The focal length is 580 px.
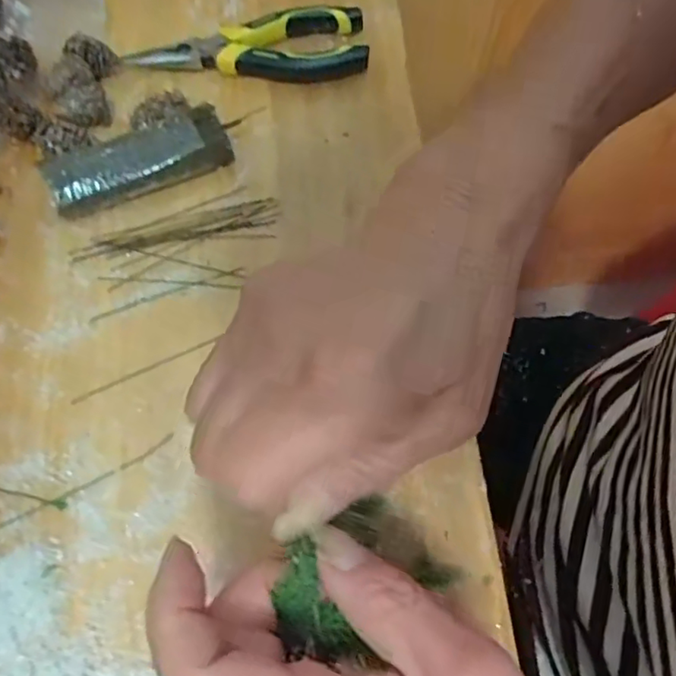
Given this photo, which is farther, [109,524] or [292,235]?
[292,235]

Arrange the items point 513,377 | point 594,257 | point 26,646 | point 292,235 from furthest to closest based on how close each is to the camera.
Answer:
point 594,257 → point 513,377 → point 292,235 → point 26,646

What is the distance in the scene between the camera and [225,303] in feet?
1.040

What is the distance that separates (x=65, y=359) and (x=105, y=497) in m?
0.078

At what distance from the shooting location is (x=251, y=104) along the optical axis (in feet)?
1.244

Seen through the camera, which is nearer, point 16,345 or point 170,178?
point 16,345

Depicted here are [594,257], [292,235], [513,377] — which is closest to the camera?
[292,235]

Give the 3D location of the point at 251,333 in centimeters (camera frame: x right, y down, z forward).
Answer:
(-2.5, -0.1, 16.8)

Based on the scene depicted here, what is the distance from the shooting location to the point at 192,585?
0.529 ft

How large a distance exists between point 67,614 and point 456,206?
23.8cm

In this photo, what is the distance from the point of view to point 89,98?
35.0cm

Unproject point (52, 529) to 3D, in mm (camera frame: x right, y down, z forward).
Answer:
(-134, 89, 271)

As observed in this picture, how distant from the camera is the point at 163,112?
347 mm

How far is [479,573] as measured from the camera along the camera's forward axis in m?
0.265

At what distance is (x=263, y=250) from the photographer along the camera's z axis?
0.331m

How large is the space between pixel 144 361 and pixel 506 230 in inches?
8.02

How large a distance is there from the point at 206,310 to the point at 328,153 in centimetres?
12.7

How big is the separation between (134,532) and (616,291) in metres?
1.007

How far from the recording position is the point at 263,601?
17.6 centimetres

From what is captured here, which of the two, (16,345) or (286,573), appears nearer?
(286,573)

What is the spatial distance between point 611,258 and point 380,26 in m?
0.773

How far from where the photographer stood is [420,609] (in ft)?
0.534

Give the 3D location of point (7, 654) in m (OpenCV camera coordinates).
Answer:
(-0.142, 0.136, 0.248)
